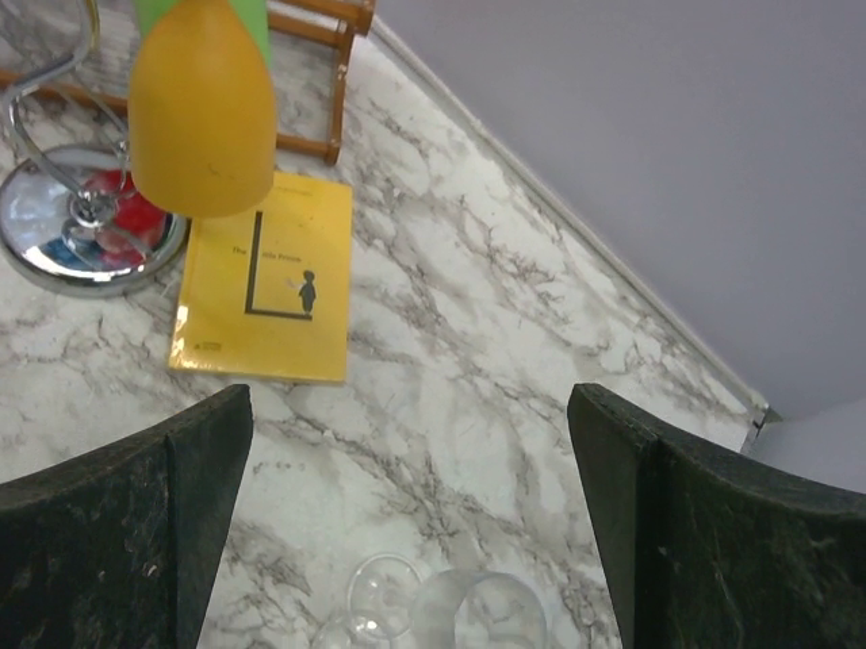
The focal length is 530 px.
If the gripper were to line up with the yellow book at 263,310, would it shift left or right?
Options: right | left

left

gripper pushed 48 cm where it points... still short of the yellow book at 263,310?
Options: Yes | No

No

